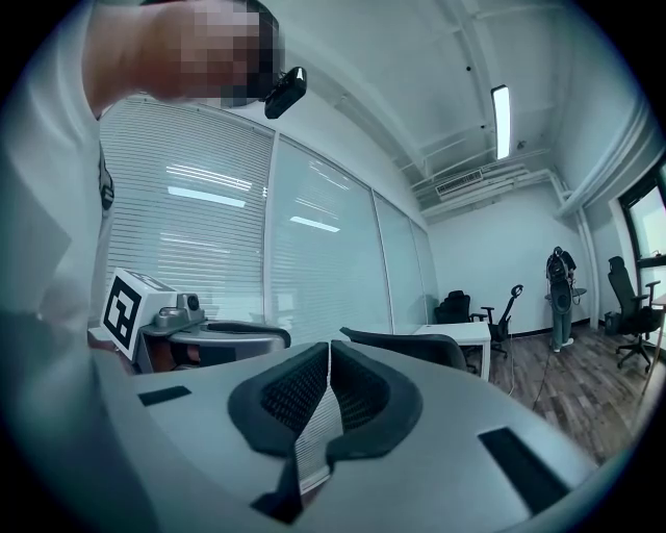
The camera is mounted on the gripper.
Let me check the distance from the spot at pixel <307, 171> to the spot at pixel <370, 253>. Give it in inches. 33.0
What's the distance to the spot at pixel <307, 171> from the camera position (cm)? 103.6
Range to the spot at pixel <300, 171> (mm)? 989
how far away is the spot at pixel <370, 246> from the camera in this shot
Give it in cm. 138.2
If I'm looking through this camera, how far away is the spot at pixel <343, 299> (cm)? 101.3
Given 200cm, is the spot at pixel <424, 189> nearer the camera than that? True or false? false
